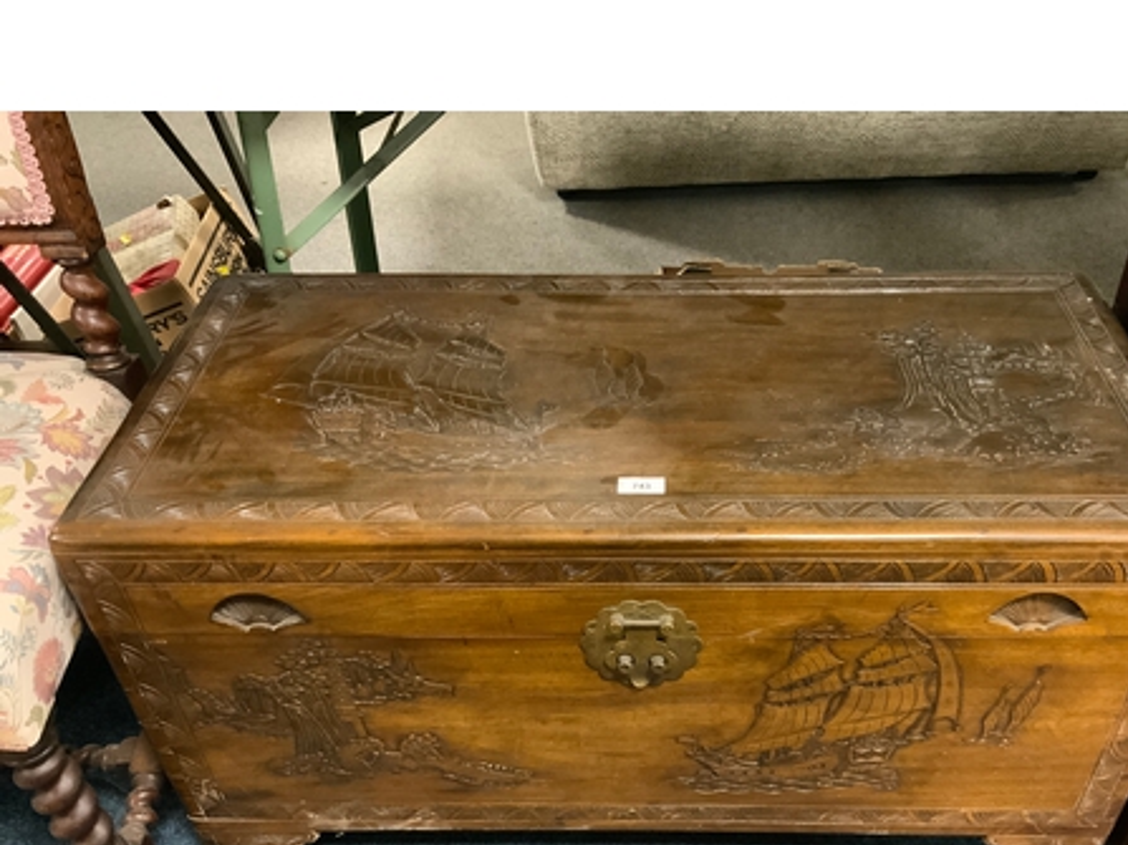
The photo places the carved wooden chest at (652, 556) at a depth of 1.27 m.
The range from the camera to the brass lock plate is 1.33 m.
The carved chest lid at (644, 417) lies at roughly 1.37 m from the camera.
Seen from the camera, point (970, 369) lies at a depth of 1.42 m.
